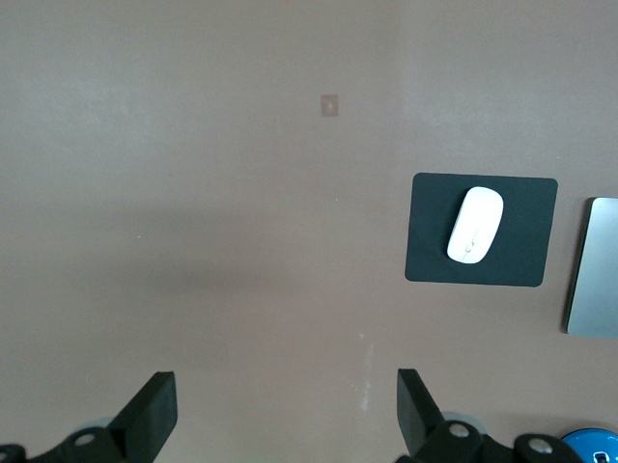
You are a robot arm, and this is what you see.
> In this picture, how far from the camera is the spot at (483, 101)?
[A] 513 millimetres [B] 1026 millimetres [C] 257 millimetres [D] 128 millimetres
[A]
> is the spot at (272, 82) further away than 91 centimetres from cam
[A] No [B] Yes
[A]
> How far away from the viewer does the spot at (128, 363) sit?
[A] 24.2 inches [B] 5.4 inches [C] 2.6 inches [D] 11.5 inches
[A]
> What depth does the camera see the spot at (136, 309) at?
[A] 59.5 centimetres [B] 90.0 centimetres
[A]
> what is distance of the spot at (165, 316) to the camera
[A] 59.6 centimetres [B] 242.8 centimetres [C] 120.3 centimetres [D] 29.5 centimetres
[A]
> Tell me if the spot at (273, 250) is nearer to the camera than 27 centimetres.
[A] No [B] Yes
[A]
